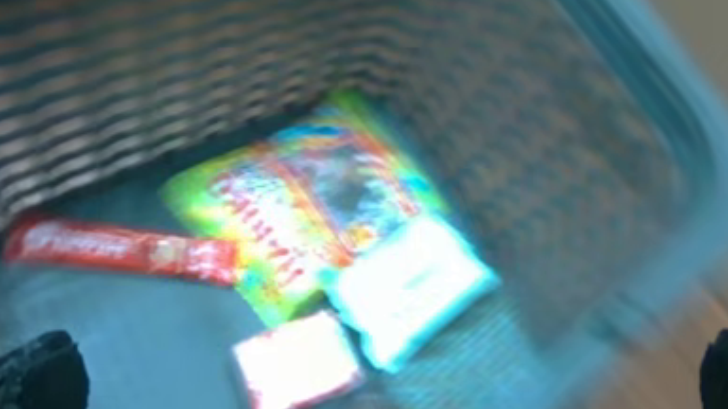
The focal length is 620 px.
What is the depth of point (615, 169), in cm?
41.4
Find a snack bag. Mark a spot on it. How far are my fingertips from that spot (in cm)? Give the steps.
Where the fingertips would meet: pixel (394, 364), depth ≈ 9.5 cm
Snack bag: pixel (312, 192), depth ≈ 49.3 cm
Forward = object depth − fingertip depth = 49.3 − 9.5 = 39.8 cm
Right of the fingertips ≈ -6.9 cm
Down from the fingertips ≈ 0.2 cm
Straight-line distance = √(forward² + right² + down²) = √(39.8² + (-6.9)² + 0.2²) = 40.4 cm
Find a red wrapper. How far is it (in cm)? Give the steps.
Position in the image: (48, 239)
Edges: (7, 236), (235, 262)
Size in the image = √((235 − 7)² + (262 − 236)²) = 229 px
Real size ≈ 15.4 cm
Depth = focal length × real size ÷ size in the image = 620 × 15.4 ÷ 229 = 41.7 cm
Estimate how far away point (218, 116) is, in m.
0.47
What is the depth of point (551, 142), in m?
0.45
